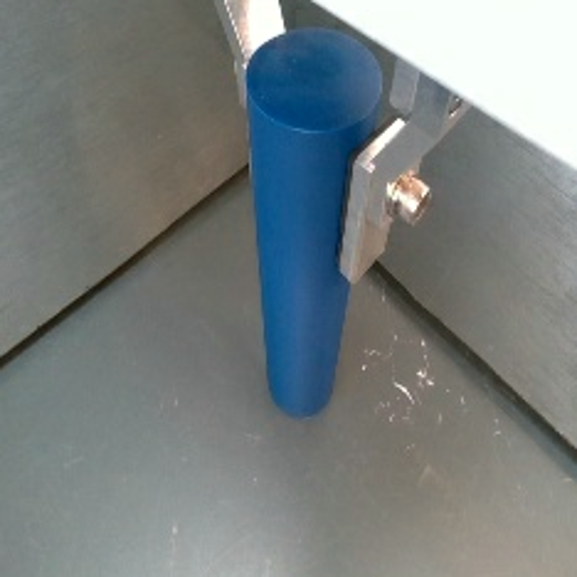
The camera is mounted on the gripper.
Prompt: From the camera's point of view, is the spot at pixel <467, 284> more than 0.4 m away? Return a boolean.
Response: False

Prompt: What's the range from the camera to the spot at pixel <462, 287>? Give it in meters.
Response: 0.234 m

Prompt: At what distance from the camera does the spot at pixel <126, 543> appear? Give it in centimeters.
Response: 19.4 cm

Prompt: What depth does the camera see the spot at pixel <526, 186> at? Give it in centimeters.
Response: 21.9 cm

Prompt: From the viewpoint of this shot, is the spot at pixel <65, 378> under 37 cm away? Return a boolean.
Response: True

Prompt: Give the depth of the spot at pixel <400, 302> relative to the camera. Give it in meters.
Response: 0.261 m

